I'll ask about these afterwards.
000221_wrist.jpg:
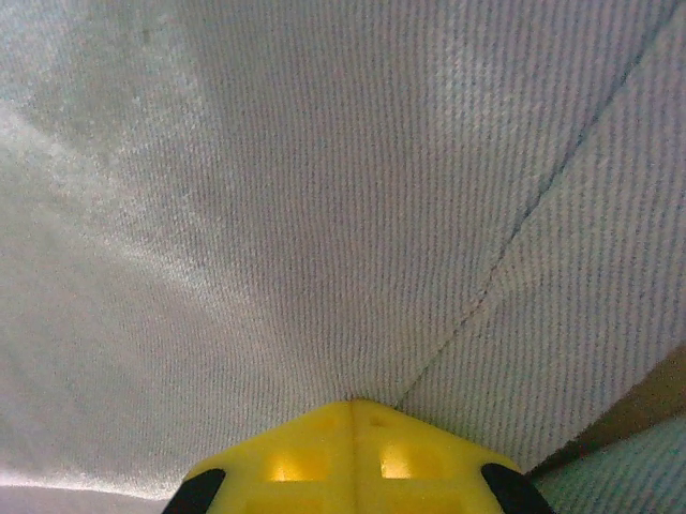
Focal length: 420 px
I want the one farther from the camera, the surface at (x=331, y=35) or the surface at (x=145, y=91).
the surface at (x=145, y=91)
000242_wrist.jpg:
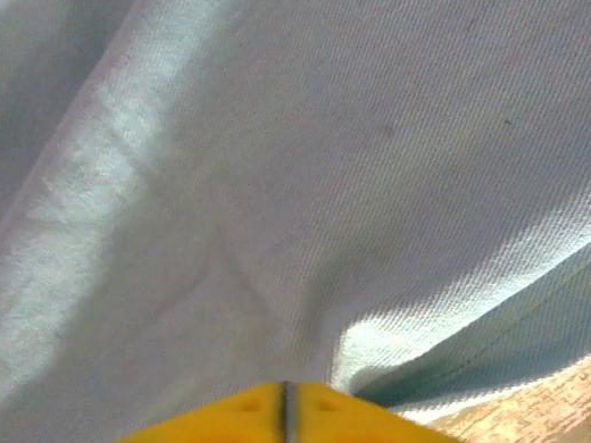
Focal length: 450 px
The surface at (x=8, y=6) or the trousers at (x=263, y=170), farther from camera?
the surface at (x=8, y=6)
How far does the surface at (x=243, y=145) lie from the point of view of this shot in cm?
16.5 cm
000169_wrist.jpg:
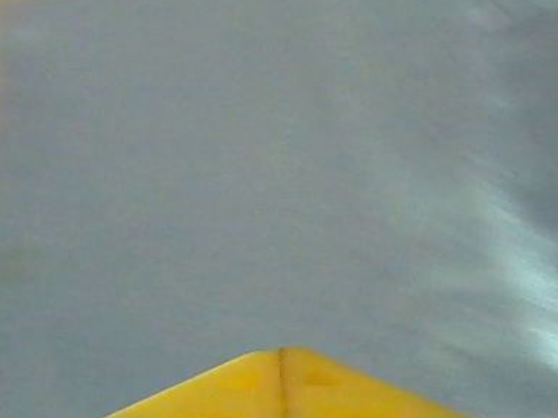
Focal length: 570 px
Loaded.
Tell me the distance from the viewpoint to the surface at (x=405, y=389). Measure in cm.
24.5 cm
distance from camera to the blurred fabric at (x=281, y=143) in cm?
26.3 cm
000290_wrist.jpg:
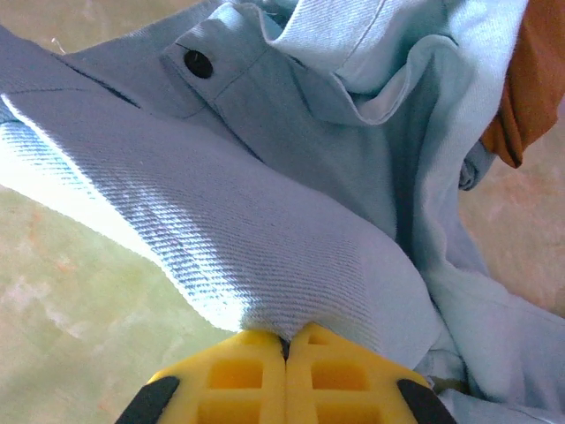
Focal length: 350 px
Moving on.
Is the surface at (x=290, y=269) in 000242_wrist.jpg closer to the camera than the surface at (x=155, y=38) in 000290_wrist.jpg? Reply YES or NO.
YES
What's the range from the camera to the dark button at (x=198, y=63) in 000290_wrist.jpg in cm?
20.7 cm
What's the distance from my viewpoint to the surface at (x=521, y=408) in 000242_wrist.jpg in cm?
14.4 cm
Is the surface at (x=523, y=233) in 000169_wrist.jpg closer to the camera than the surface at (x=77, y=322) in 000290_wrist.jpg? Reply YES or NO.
NO
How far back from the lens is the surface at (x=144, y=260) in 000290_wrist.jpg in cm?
19.8 cm
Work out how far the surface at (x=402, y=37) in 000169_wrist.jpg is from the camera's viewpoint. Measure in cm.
23.0 cm
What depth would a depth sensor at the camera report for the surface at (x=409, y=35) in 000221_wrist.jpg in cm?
6.3 cm
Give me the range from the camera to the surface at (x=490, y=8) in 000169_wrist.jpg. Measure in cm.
21.3 cm
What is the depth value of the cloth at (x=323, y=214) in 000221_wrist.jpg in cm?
8.0 cm
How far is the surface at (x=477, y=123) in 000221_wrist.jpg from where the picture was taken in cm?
6.4 cm
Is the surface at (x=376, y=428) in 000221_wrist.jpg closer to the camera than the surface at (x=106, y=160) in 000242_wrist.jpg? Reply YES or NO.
YES
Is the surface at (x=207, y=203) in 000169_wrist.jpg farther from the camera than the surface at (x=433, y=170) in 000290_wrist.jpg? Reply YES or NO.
YES
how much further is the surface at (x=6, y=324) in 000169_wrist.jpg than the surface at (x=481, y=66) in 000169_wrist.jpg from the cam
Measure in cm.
15.9 cm
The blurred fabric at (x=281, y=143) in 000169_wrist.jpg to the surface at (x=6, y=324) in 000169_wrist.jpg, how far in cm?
23.7 cm
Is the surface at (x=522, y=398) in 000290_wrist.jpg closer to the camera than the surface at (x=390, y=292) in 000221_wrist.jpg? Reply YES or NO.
NO
